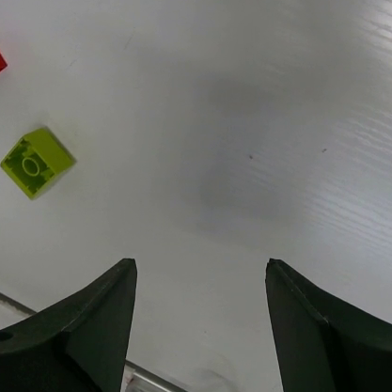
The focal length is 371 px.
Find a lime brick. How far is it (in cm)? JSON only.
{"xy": [36, 161], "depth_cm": 24.1}
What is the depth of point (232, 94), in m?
0.204
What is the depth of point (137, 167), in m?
0.244
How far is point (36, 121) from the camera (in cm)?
25.1
